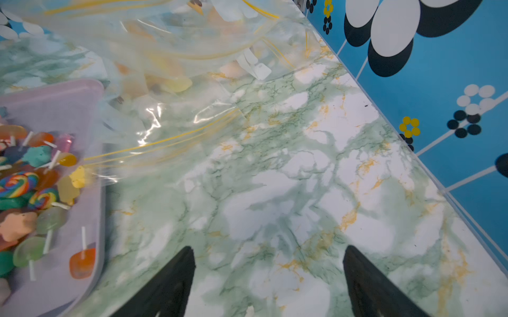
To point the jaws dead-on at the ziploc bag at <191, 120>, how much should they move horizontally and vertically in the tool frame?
10.1 centimeters left; 2.0 centimeters up
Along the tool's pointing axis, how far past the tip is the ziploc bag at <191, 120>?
17.3 centimeters
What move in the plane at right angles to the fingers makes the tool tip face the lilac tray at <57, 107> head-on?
28.4 centimeters left; 3.4 centimeters up
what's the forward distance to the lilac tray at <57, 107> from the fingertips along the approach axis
17.8 centimeters
